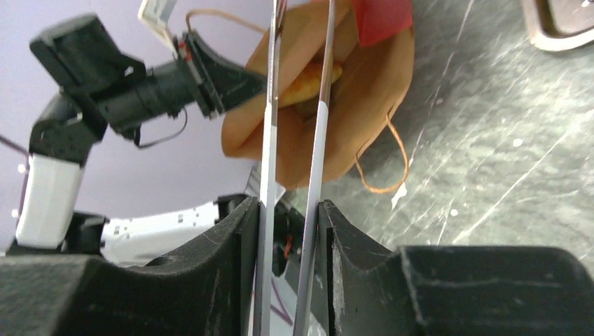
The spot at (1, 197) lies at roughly 63.6 cm from the camera.
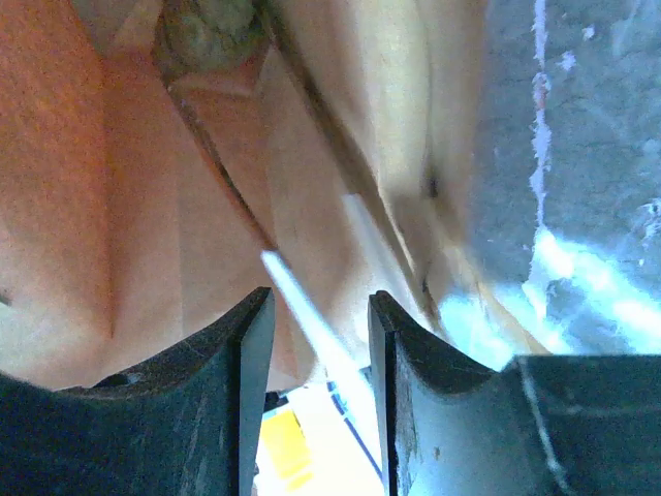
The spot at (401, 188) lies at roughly 18.9 cm from the camera.
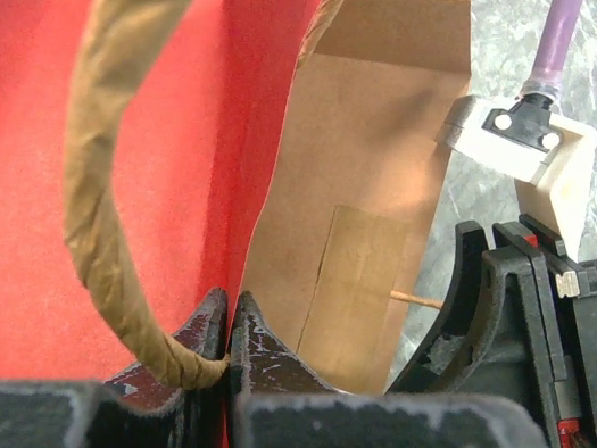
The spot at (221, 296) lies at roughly 13.2 cm from the camera.
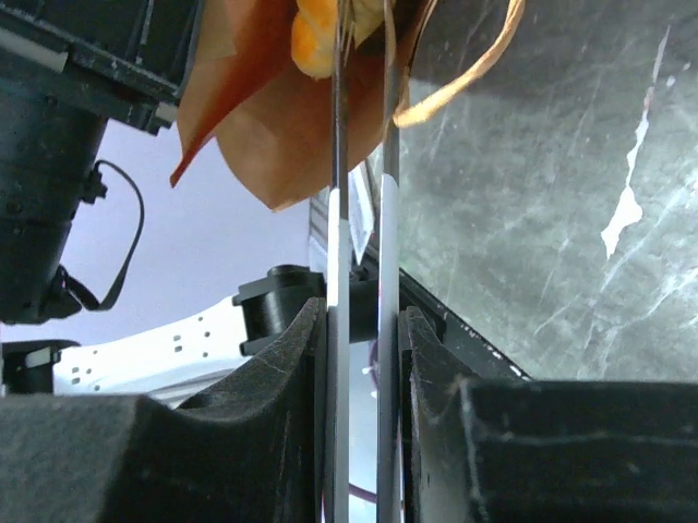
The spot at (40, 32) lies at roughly 19.8 cm from the camera.
